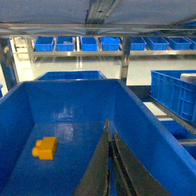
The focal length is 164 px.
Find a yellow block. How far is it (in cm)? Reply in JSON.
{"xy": [44, 148], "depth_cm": 45.4}
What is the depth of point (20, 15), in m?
0.316
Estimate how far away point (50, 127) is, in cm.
61.0
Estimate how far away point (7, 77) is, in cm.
93.8
